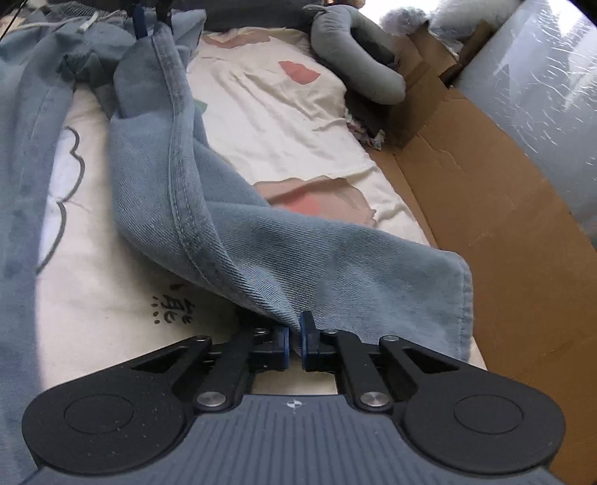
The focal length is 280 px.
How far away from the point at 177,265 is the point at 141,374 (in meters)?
0.06

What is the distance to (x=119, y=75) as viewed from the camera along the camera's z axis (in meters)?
0.18

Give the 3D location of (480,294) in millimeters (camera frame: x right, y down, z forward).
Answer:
(242, 52, 309)

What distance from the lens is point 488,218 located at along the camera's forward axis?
32.3 cm

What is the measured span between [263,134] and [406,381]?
29.3 centimetres

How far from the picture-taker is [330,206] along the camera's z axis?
267mm

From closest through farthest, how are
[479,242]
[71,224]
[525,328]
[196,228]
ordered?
[196,228], [71,224], [525,328], [479,242]

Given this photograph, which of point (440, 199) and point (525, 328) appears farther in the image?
point (440, 199)

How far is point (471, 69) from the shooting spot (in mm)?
389

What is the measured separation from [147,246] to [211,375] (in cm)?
7.3

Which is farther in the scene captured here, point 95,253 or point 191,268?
point 95,253

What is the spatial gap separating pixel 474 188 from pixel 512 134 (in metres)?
0.12

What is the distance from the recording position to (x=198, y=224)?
0.356 ft

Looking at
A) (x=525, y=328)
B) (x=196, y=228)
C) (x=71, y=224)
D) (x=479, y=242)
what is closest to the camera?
(x=196, y=228)

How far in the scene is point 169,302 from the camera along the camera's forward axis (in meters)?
0.14

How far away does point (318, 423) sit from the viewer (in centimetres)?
4.6

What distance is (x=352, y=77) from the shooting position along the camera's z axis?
43.5cm

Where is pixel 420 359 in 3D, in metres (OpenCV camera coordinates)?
(0.036, 0.031, 0.073)

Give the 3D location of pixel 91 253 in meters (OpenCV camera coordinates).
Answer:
(-0.125, -0.001, 0.135)

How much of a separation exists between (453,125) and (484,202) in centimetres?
17.2

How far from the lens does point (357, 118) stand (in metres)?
0.46

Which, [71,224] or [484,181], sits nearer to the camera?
[71,224]

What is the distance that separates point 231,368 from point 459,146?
19.23 inches
